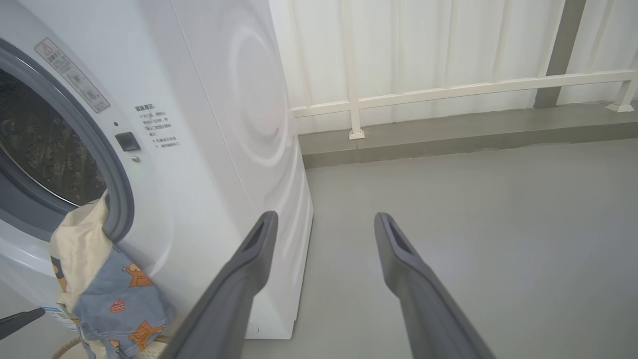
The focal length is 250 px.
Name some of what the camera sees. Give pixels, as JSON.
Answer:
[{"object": "drum", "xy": [44, 149]}]

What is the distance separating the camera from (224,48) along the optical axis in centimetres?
32.7

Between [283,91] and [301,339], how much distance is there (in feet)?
1.911

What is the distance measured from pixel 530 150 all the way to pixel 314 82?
96.1 centimetres

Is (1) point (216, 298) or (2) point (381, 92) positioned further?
(2) point (381, 92)

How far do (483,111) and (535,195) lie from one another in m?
0.629

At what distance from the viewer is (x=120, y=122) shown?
0.889 feet

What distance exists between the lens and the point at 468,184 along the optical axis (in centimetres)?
86.6

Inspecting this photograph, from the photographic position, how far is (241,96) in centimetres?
36.9

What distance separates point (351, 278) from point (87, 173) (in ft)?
2.165

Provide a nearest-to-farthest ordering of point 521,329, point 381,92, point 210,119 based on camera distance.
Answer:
1. point 210,119
2. point 521,329
3. point 381,92

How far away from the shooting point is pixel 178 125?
0.813ft

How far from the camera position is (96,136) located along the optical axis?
0.933ft

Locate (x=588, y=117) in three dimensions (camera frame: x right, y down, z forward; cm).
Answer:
(113.3, -33.8, 97.6)

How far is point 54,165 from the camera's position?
481 mm

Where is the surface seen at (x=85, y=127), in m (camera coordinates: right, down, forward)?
(-0.275, -0.082, 0.276)

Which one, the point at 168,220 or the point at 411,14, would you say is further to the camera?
the point at 411,14

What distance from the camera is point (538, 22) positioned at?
92.9 centimetres
